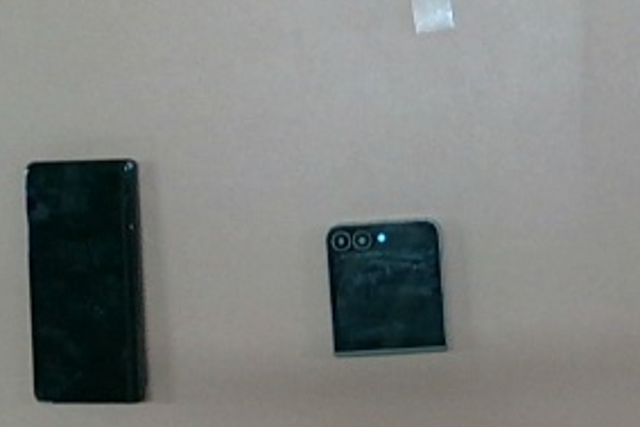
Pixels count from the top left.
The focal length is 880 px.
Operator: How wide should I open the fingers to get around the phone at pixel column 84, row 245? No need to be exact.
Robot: 7 centimetres.
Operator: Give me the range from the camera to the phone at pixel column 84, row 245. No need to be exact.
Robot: 56 centimetres.
